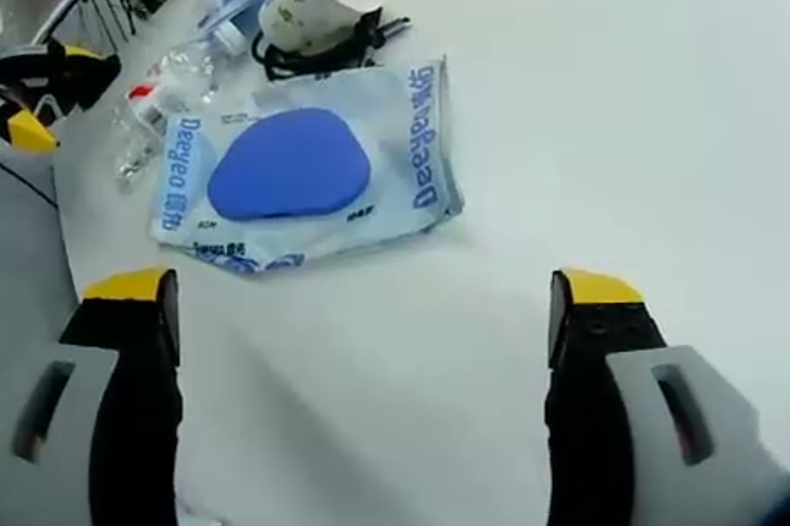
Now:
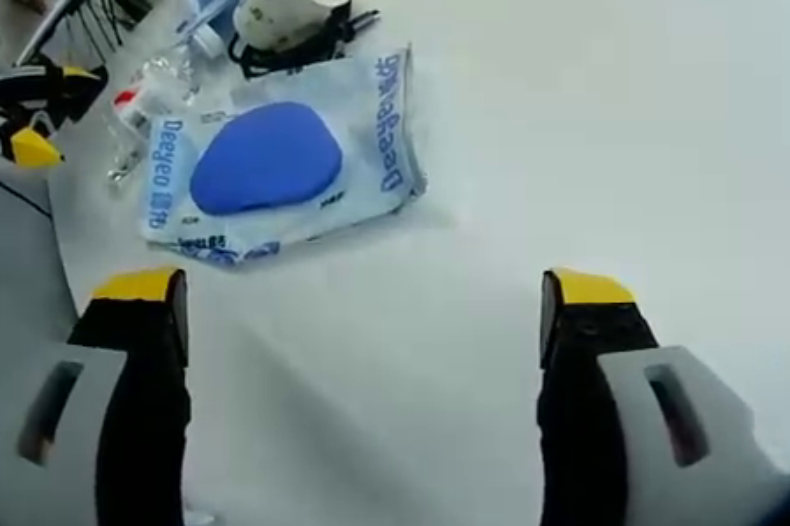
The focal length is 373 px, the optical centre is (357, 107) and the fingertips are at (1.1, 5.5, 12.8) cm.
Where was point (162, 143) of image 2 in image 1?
[179, 142]
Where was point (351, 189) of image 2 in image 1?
[380, 203]
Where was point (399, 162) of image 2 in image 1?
[435, 180]
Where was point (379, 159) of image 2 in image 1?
[412, 174]
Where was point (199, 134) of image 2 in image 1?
[219, 135]
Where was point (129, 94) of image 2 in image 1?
[145, 88]
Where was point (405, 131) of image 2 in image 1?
[442, 148]
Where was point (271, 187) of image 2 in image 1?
[296, 196]
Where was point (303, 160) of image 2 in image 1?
[330, 170]
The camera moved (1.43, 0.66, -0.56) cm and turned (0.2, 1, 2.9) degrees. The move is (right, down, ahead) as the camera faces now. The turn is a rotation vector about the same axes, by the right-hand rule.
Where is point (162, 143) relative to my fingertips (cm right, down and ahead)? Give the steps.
Match in image 1: (179, 142)
Lens distortion: too large to triangulate
Estimated depth ~ 26.0 cm
Right of the camera ~ -15.1 cm
Down from the camera ~ 2.8 cm
Offset = (right, down, depth) - fingertips = (-15.1, 2.8, 26.0) - (1.1, 5.5, 12.8) = (-16.2, -2.7, 13.2) cm
Between the fingers? no
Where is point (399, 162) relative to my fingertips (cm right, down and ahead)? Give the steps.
Match in image 1: (435, 180)
Lens distortion: small
Without the rotation = (435, 180) rotated by (-0.2, -1, -2.9) degrees = (432, 177)
Parallax in x = 432 - 399 = 33 px
Pixels from centre = 432 - 357 = 75 px
Depth = (focal length * move right - pixels from centre * move ahead) / parallax = (373 * 1.43 - 75 * (-0.56)) / 33 = (533.39 - (-42)) / 33 = 575.39 / 33 = 17.4 cm
Right of the camera = (x - centre x) * depth / focal length = (399 - 357) * 17.4 / 373 = 2.0 cm
Down from the camera = (y - centre y) * depth / focal length = (162 - 107) * 17.4 / 373 = 2.6 cm
Offset = (right, down, depth) - fingertips = (2.0, 2.6, 17.4) - (1.1, 5.5, 12.8) = (0.9, -2.9, 4.6) cm
Between the fingers? no
